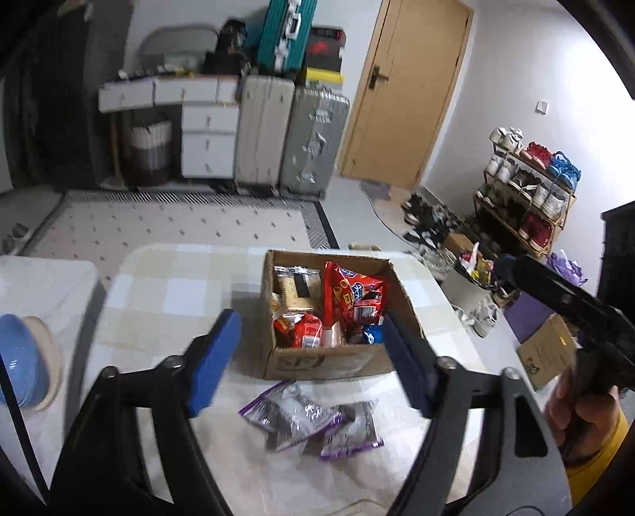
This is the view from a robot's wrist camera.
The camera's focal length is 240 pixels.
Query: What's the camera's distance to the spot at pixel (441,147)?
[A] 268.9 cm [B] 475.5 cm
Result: A
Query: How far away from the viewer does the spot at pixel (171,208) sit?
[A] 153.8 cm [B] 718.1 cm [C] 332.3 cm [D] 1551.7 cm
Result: A
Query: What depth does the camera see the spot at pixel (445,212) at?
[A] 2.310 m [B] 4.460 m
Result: A
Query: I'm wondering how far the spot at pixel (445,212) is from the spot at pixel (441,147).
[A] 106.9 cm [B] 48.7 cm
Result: A
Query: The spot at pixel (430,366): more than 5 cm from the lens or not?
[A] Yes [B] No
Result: A
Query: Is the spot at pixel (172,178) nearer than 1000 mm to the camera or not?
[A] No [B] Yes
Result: A
